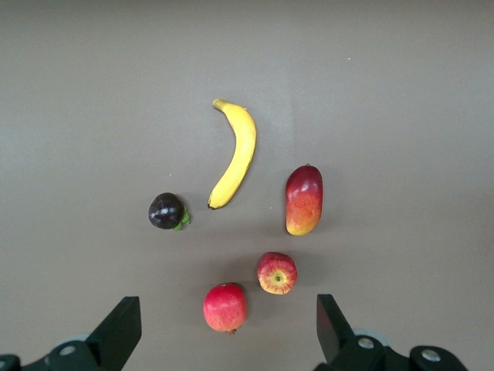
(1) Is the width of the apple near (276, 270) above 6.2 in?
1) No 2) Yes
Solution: 1
